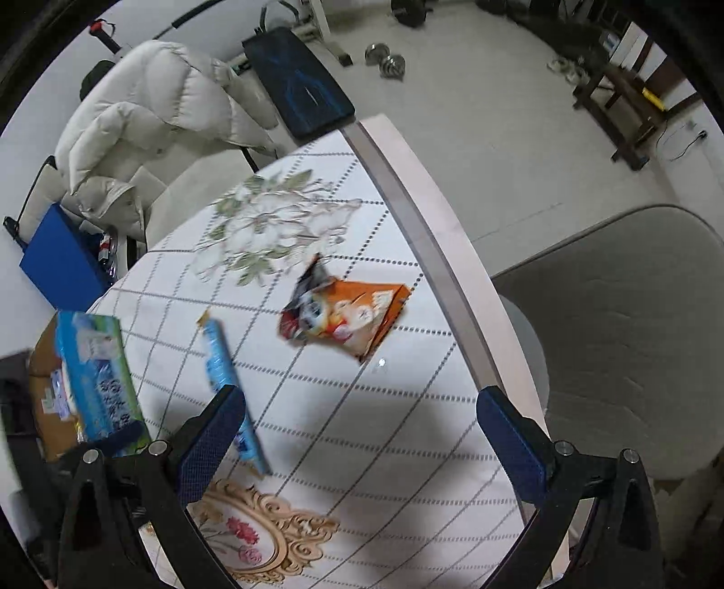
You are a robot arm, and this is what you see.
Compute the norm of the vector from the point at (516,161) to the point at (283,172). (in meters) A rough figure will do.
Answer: 1.09 metres
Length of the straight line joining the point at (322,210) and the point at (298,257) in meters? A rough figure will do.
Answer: 0.05 metres
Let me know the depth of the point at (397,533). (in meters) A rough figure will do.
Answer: 0.22 metres
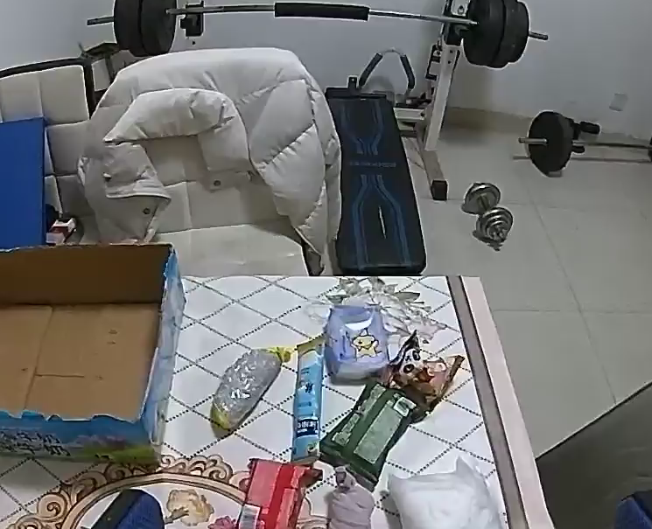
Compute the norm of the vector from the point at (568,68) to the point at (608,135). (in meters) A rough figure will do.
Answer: 0.49 metres
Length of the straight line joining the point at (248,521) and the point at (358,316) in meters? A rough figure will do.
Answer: 0.31 metres
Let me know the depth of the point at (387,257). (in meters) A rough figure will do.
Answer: 1.72 metres
